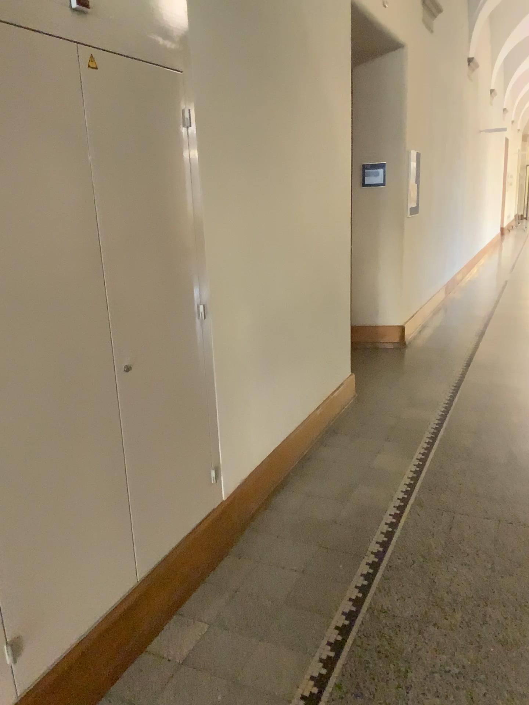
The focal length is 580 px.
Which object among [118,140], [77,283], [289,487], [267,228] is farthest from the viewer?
[289,487]

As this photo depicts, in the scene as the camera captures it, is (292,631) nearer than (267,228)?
Yes

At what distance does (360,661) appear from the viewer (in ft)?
6.39

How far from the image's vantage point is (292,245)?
123 inches

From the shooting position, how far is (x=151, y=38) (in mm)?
1897

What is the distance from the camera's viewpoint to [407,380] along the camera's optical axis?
471cm

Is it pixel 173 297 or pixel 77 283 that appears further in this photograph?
pixel 173 297

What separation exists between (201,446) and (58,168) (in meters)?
1.25

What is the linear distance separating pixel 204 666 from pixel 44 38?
1943 millimetres

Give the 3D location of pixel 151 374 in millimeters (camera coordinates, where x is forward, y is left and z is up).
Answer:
(2031, 388, -103)

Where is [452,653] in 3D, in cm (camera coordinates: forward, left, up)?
(196, -63, -103)

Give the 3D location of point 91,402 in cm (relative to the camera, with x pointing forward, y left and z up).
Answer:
(177, 52, -17)

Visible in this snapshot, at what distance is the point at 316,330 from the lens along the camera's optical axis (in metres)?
3.52

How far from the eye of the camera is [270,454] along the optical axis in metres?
3.05

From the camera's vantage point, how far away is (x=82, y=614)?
1799 millimetres

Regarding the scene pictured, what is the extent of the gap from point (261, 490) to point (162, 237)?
57.0 inches

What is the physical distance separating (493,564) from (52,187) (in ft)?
7.11

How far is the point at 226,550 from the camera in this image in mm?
2551

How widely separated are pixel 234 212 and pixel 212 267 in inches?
12.2

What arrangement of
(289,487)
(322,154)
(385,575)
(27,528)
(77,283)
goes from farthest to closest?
1. (322,154)
2. (289,487)
3. (385,575)
4. (77,283)
5. (27,528)

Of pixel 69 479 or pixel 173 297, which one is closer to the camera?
pixel 69 479

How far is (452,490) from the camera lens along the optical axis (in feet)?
9.84

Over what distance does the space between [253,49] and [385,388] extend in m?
2.75
